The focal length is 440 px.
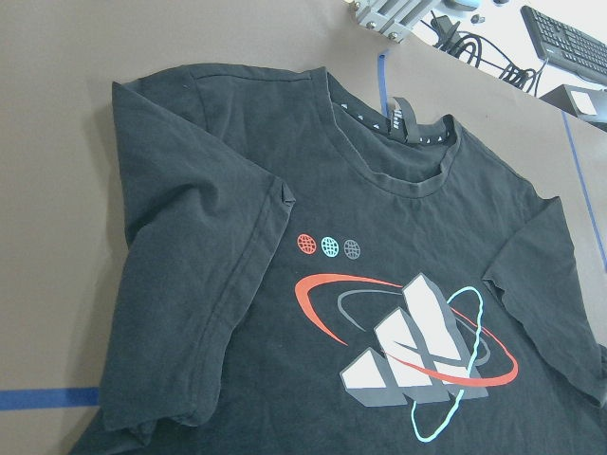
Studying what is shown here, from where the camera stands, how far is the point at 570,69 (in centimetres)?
104.3

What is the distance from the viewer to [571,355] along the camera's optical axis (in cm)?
47.7

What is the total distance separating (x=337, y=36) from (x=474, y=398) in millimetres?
386

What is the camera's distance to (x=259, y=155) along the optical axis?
361 millimetres

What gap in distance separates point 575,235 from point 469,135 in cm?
22.5

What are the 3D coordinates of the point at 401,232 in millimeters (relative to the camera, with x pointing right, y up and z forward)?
(93, -2, 420)

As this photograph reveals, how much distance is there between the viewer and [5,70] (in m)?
0.280

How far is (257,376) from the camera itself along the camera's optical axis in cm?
30.2

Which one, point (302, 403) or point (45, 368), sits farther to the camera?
point (302, 403)

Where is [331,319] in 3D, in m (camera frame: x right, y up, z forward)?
(0.022, -0.071, 0.349)

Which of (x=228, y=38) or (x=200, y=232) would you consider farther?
(x=228, y=38)

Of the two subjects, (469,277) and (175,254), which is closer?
(175,254)

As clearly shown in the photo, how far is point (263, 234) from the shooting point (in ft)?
1.110

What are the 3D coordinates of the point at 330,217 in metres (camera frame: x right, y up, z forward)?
(0.023, 0.011, 0.380)

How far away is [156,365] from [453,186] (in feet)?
1.190

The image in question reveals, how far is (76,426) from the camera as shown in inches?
9.45

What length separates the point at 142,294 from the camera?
266 mm

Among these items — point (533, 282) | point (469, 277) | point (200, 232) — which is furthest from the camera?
point (533, 282)

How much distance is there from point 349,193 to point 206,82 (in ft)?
0.503

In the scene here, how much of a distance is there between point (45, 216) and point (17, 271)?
1.43 inches

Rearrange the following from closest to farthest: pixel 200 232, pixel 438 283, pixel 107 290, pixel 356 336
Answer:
1. pixel 107 290
2. pixel 200 232
3. pixel 356 336
4. pixel 438 283

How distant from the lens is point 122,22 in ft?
1.107

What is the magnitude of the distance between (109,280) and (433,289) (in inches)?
11.26
